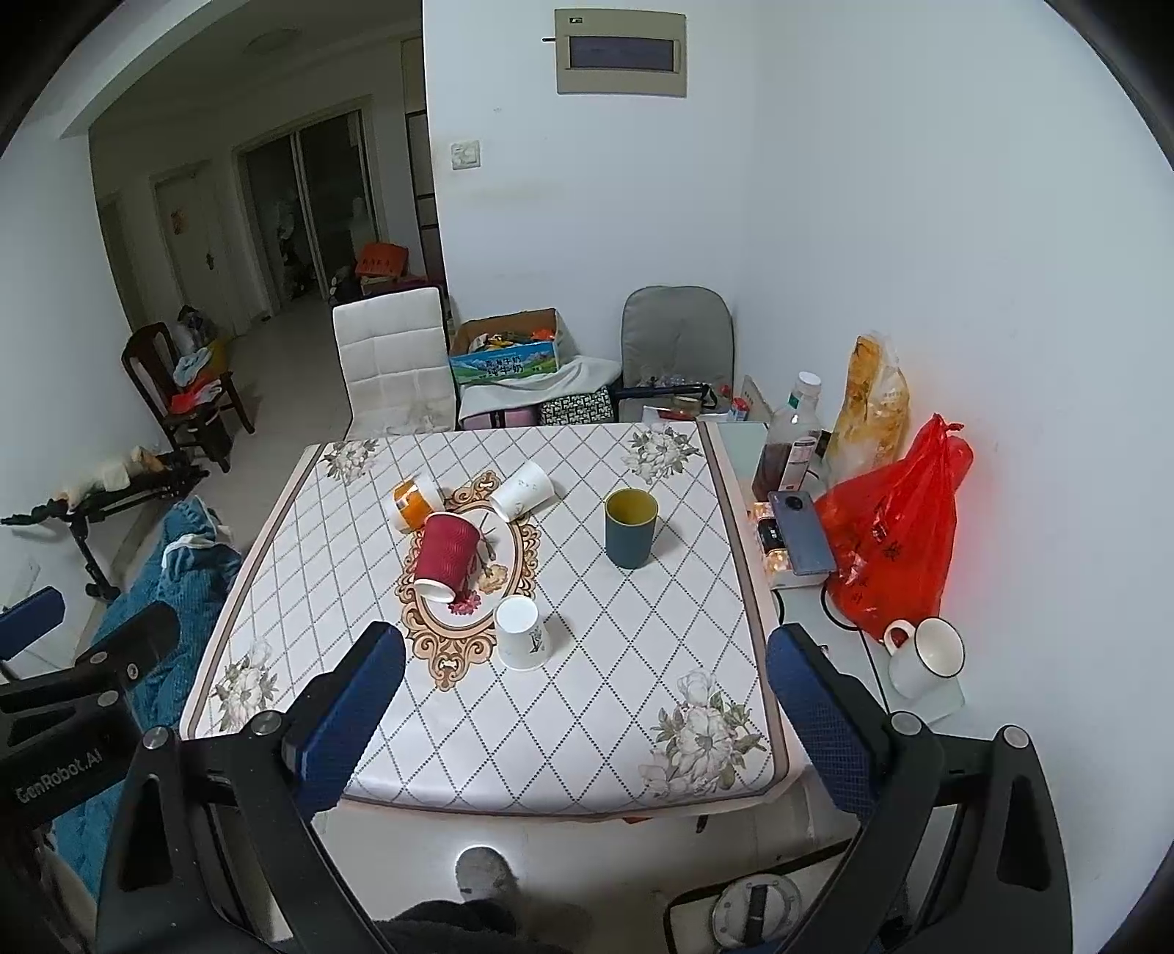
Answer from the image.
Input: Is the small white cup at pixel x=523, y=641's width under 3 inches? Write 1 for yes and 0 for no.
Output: 1
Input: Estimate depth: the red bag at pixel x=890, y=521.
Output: 19.1 inches.
